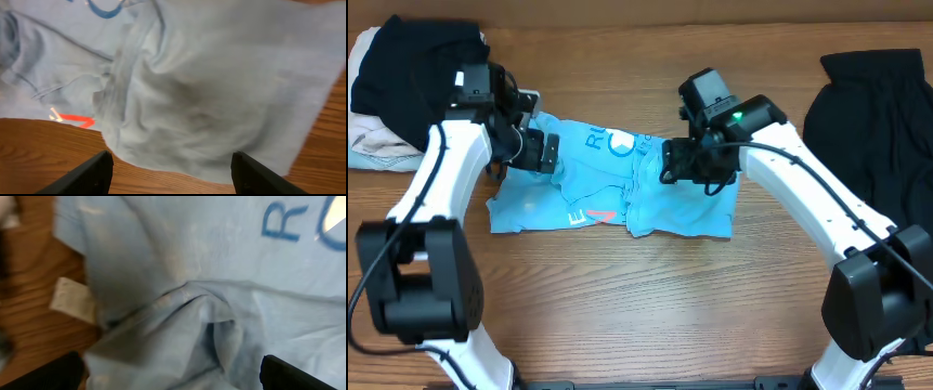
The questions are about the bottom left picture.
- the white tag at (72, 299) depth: 149 mm.
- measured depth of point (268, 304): 160 mm.
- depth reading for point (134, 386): 135 mm.
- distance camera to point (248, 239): 154 mm.
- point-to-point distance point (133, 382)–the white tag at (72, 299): 79 mm.
